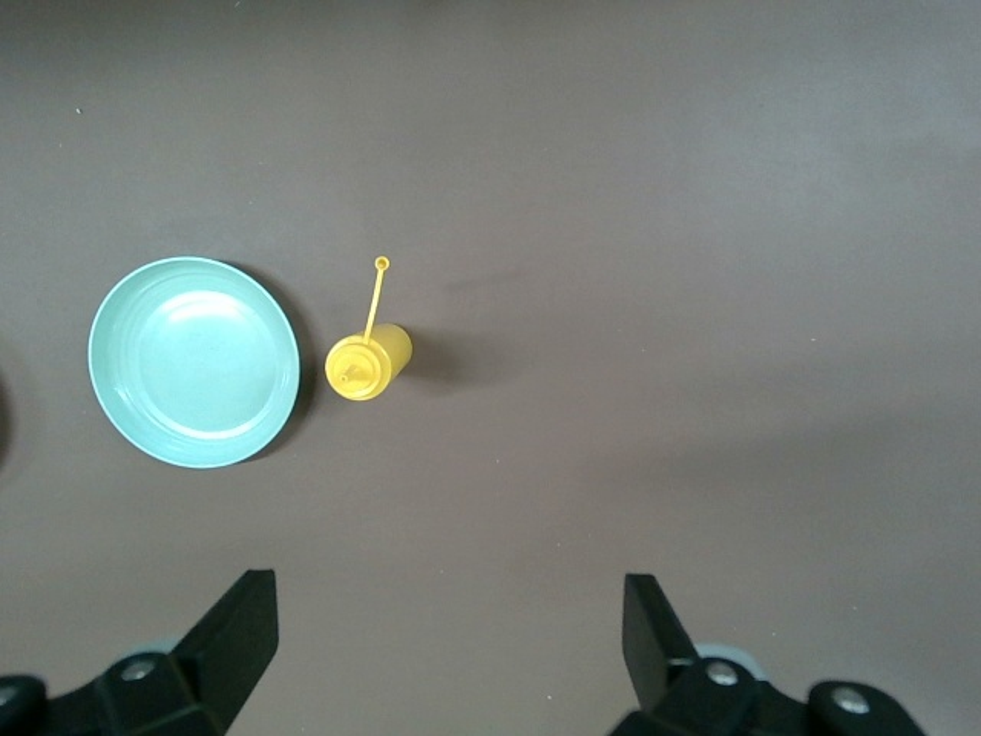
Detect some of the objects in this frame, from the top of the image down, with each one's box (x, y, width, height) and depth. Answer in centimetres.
yellow squeeze bottle: [325, 256, 87, 144]; 41.8 cm
turquoise plate: [89, 258, 211, 210]; 56.6 cm

